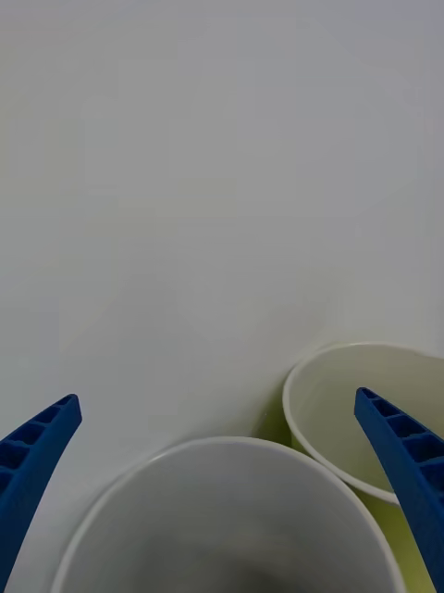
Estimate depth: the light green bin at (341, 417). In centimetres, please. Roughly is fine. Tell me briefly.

In this image, the depth of the light green bin at (341, 417) is roughly 43 cm.

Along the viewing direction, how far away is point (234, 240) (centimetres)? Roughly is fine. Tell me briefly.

The range from the camera to point (234, 240) is 30 cm.

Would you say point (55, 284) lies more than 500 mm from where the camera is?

nope

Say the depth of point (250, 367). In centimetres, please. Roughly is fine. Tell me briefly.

Point (250, 367) lies at roughly 35 cm from the camera.

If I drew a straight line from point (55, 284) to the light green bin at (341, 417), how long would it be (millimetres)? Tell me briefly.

The real-world distance between point (55, 284) and the light green bin at (341, 417) is approximately 357 mm.

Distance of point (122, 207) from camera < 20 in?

yep

